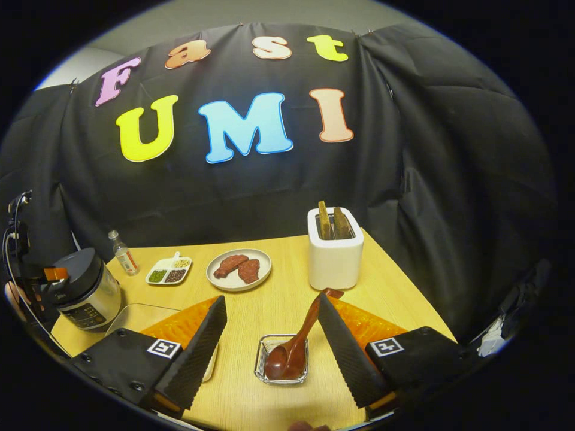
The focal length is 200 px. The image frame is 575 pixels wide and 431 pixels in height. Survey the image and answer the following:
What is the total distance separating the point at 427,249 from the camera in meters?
0.685

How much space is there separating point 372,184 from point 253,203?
1.936 ft

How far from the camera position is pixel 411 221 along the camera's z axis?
78.2 cm

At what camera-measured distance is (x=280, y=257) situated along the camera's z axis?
2.075 ft

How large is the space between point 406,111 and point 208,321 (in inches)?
41.78

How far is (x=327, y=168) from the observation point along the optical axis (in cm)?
83.8

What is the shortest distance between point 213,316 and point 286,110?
0.847m

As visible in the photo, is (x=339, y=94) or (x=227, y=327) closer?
(x=227, y=327)

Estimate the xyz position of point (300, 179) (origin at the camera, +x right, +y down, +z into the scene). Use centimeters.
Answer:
(6.0, -17.6, 82.8)

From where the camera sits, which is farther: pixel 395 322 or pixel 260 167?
pixel 260 167

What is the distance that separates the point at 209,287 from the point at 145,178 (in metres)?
0.607

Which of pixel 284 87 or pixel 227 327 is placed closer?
pixel 227 327

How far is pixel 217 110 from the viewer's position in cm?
65.1

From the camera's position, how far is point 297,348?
8.16 inches

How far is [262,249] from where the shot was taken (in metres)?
0.699

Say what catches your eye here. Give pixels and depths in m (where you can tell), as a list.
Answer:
- wooden spoon (295,341): 0.215 m
- white toaster (335,263): 0.413 m
- worktop (397,287): 0.406 m
- small glass dish (261,365)

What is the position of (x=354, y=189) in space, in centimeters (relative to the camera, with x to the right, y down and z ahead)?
(33.4, -14.6, 90.3)

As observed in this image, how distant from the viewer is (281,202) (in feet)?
2.763
